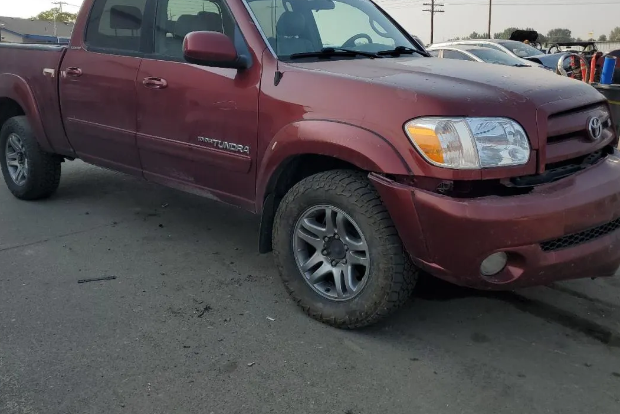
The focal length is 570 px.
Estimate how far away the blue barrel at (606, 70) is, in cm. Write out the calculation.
Edge pixels: (610, 56), (605, 84)
Physical span ≈ 31.7 cm
Span in pixels = √((610 - 605)² + (84 - 56)²) = 28 px
Distance = focal length × physical span / span in pixels = 570 × 31.7 / 28 = 645.3 cm
